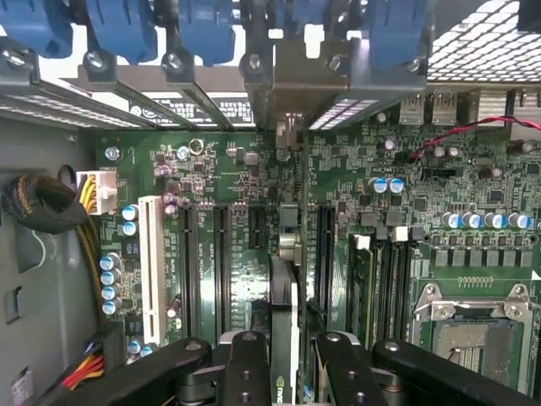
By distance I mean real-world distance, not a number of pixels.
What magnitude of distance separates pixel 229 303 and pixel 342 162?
109mm

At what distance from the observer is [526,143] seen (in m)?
0.185

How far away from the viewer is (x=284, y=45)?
0.278 feet

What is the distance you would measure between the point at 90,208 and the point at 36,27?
11.6 cm

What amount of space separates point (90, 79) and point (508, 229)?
0.229 metres

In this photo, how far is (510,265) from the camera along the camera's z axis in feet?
0.645

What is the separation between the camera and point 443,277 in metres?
0.204

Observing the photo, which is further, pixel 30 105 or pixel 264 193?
pixel 264 193

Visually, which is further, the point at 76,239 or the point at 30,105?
the point at 76,239

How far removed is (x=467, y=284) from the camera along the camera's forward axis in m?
0.204

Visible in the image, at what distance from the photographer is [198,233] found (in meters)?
0.199

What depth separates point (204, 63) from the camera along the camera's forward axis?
3.17 inches

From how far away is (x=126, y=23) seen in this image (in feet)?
0.232

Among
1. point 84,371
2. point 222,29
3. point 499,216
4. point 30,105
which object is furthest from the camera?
point 499,216

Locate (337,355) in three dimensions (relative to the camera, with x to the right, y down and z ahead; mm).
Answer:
(20, 43, 97)

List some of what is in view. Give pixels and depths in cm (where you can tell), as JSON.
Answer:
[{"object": "gpu", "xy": [286, 253]}, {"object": "green motherboard", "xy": [228, 187], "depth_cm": 19.7}]

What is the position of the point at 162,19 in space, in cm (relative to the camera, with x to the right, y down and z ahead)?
(-2.5, -4.4, 7.7)

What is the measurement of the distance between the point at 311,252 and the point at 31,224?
14.0cm
